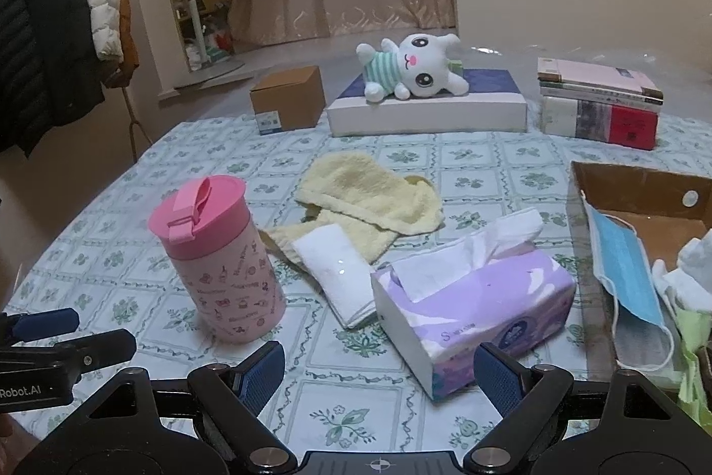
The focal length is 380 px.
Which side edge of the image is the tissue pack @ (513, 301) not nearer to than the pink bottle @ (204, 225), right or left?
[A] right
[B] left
[B] left
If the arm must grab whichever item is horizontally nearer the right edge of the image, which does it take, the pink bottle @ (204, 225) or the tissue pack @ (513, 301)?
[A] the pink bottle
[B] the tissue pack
[B] the tissue pack
